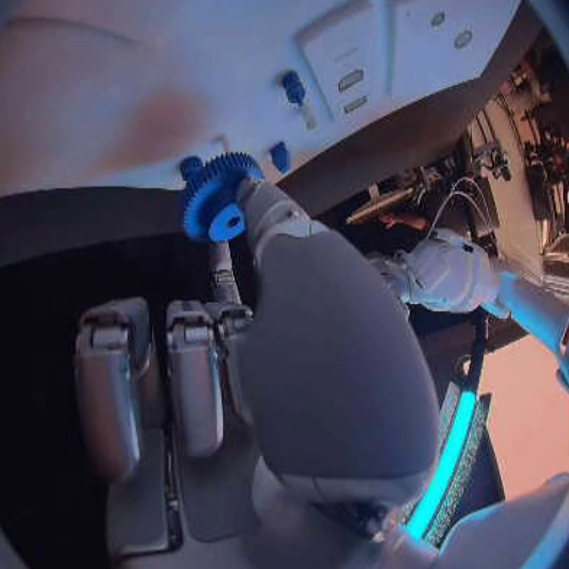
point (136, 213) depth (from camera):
19.0 cm
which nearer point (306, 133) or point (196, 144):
point (196, 144)
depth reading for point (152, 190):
16.7 cm
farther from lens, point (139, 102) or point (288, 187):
point (288, 187)
